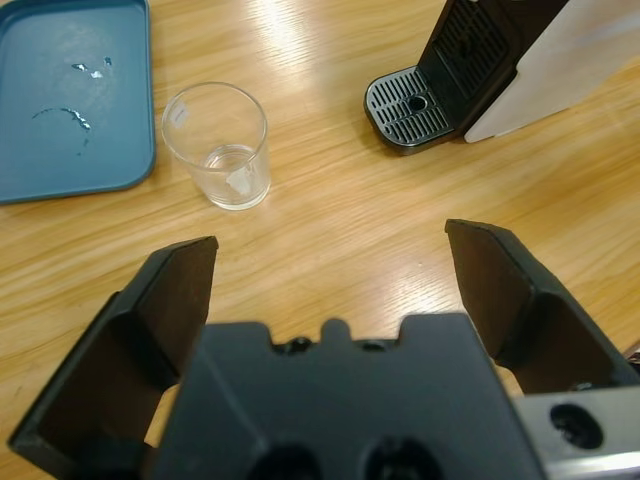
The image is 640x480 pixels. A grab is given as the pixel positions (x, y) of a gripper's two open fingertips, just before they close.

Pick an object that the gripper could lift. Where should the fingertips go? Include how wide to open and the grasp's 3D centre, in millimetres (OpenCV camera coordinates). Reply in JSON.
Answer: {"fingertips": [[161, 152], [273, 122]], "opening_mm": 90, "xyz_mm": [-85, -97, 236]}

